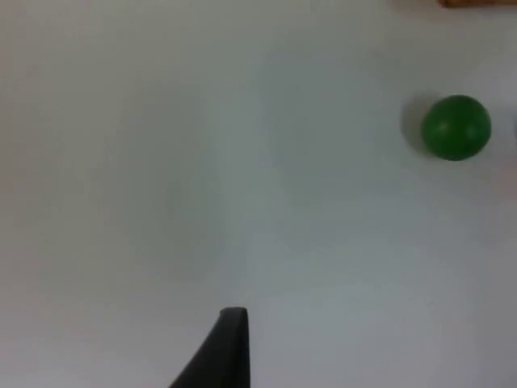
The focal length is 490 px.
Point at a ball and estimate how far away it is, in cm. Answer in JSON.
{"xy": [456, 127], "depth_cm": 31.4}
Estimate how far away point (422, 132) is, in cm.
33.9
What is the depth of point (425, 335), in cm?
34.0
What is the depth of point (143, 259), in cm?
30.3
